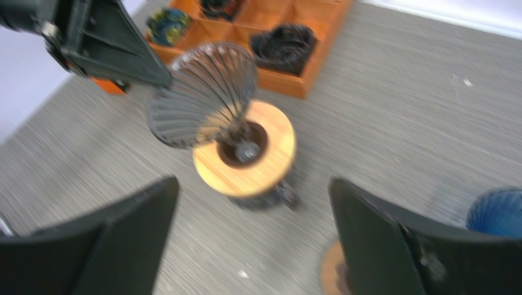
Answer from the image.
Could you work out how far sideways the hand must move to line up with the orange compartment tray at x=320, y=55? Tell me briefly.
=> Something like 10.5 centimetres right.
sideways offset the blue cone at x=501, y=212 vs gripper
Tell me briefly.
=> Looks like 24.8 centimetres right.
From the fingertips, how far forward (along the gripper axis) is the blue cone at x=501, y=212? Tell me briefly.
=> The blue cone at x=501, y=212 is 3.9 centimetres ahead.
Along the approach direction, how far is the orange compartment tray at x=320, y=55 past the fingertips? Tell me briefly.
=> Looks like 31.2 centimetres.
